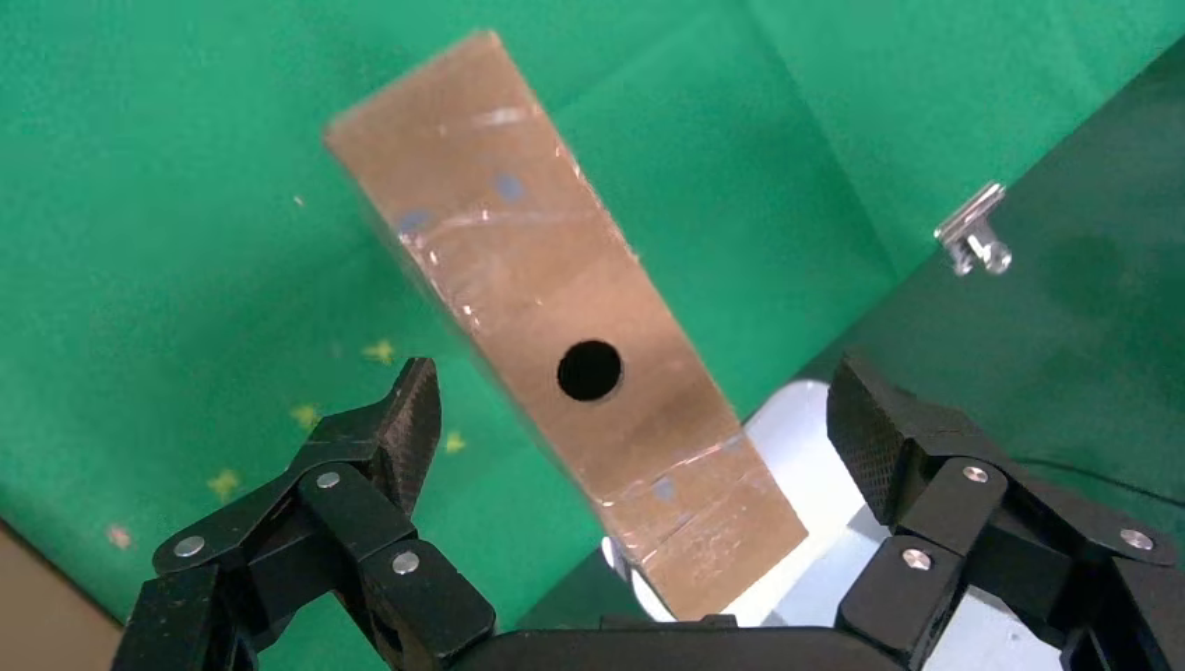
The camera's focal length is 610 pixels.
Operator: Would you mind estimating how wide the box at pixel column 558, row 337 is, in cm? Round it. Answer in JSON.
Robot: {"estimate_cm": 5}
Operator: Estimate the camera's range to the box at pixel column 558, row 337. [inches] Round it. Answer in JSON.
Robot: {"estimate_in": 6}
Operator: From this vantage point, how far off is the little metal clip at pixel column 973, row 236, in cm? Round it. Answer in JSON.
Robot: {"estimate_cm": 51}
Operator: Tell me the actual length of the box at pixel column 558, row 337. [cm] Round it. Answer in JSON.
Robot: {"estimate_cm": 17}
